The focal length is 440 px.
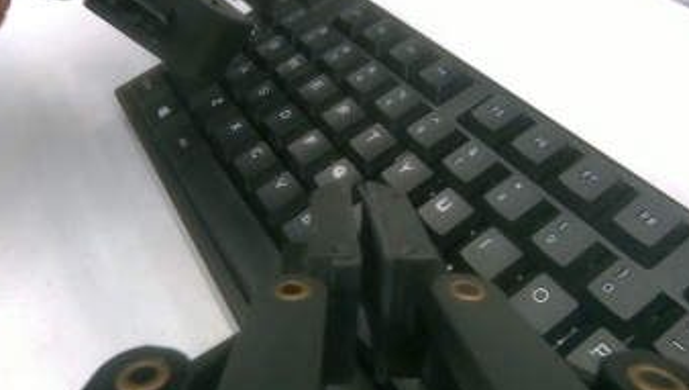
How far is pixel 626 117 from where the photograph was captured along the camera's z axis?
7.17 inches

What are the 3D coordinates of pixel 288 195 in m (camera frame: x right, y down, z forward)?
(-0.020, 0.000, 0.156)

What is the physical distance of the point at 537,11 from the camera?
0.737 ft

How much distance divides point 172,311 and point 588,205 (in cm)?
14.3

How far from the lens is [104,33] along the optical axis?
263mm

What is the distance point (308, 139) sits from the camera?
16.8cm

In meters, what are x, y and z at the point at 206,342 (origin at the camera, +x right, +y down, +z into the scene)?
(-0.048, 0.051, 0.151)

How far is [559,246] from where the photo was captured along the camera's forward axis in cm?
13.1

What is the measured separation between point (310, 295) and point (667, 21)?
0.229m

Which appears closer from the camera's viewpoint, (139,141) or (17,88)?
(139,141)

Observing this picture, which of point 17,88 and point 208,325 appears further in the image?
point 17,88

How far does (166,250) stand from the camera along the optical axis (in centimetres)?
17.3

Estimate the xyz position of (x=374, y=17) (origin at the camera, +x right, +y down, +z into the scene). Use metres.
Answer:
(0.013, -0.082, 0.204)

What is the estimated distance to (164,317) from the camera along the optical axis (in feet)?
0.517

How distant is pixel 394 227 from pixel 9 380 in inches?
6.21

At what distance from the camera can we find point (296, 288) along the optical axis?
0.069 metres

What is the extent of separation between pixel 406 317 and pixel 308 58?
151 mm

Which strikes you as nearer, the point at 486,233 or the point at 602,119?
the point at 486,233

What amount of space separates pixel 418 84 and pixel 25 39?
10.29 inches

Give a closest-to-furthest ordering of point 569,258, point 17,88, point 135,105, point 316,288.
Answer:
point 316,288 → point 569,258 → point 135,105 → point 17,88

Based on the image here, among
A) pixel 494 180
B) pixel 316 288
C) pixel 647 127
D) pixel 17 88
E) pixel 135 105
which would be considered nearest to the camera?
pixel 316 288

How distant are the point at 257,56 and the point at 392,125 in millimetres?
78

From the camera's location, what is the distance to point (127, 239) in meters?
0.178
